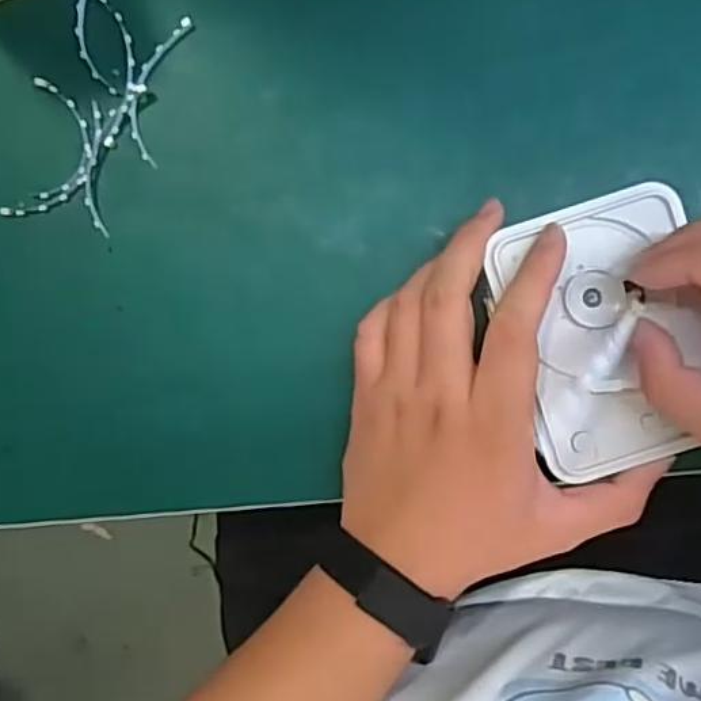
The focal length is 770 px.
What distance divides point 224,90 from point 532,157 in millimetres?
165

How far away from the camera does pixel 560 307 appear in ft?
1.178

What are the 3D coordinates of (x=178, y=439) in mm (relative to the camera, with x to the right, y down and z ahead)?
(-94, 49, 426)

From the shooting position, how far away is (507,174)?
1.298 feet

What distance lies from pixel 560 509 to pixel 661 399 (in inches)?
2.89

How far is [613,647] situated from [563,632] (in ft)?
0.093

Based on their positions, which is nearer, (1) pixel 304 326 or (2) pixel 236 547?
(1) pixel 304 326

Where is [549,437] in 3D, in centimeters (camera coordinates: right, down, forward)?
(9.4, 4.1, 36.1)

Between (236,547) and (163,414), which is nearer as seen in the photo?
(163,414)

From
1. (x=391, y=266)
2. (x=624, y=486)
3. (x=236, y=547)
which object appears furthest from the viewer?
(x=236, y=547)

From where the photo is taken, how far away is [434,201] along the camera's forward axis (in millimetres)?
397

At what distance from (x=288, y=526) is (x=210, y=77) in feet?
1.157

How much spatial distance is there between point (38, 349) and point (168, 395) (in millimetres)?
72

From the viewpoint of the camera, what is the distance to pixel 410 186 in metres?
0.397

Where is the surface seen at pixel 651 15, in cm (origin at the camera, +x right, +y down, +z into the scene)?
(15.6, -17.3, 38.6)

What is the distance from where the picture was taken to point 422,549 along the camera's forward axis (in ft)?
1.180

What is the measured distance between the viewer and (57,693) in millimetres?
1220

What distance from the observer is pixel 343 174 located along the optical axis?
0.401 m

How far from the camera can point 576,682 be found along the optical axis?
377mm

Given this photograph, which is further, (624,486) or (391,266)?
(391,266)

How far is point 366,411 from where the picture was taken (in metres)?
0.379

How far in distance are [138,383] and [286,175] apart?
0.137m

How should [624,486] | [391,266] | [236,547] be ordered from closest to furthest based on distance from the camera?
[624,486], [391,266], [236,547]
